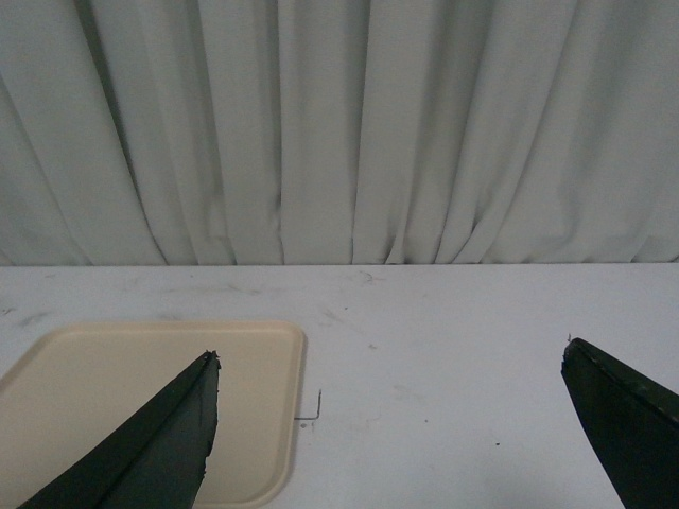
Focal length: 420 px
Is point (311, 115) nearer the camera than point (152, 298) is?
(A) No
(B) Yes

(B) Yes

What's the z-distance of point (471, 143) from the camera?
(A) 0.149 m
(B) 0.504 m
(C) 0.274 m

(B) 0.504 m

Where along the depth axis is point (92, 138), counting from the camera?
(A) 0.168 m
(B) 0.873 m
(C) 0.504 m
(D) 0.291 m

(C) 0.504 m

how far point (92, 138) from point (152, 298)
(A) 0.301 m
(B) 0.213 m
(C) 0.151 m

(B) 0.213 m

